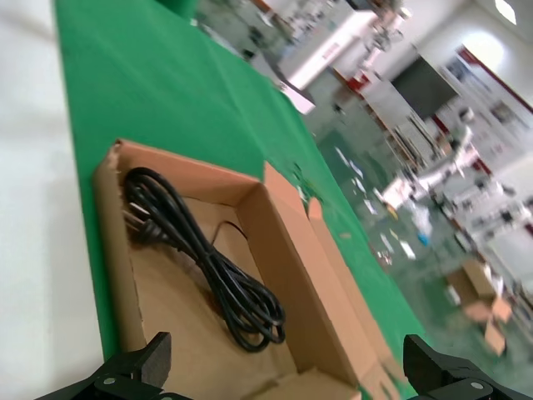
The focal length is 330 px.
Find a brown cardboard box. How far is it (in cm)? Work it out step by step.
Position in the image: (481, 304)
Edge pixels: (462, 307), (492, 287)
Size in the image = sqrt((492 - 462)**2 + (307 - 287)**2) = 36 px
Physical size ~ 36.0 cm
Distance from the camera = focal length * physical size / size in the image = 330 * 36.0 / 36 = 330.0 cm
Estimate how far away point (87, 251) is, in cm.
23.6
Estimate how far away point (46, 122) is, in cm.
27.6
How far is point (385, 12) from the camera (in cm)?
283.8
